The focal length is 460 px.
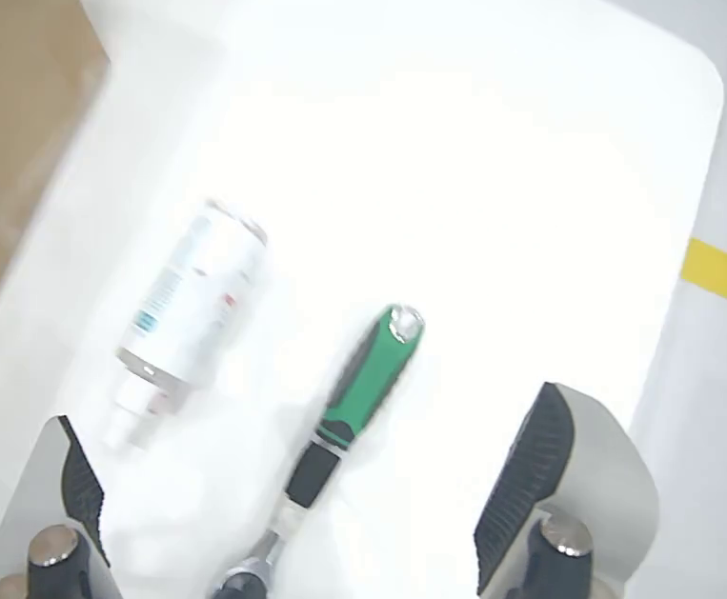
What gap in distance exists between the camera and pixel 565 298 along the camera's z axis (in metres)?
0.297

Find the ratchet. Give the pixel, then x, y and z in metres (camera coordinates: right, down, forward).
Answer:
(367, 378), at (0.001, 0.045, 0.245)

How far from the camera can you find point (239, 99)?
0.290 meters

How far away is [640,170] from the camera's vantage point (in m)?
0.321

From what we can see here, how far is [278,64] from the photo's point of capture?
0.297 meters

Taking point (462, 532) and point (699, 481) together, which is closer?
point (462, 532)

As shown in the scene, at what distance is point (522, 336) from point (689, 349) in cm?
96.5

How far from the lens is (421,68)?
30.9cm

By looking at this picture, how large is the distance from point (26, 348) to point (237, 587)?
0.181 metres

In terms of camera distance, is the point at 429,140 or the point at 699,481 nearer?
the point at 429,140

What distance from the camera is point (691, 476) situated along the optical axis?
963 millimetres

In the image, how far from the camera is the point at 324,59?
30.2 centimetres

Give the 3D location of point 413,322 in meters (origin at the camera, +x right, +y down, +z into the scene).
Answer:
(0.026, 0.015, 0.252)

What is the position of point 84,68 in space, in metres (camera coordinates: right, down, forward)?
(-0.154, -0.128, 0.254)

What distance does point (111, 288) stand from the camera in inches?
10.21

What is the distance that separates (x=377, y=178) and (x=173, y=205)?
12.3 cm

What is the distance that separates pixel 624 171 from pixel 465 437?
0.666 feet
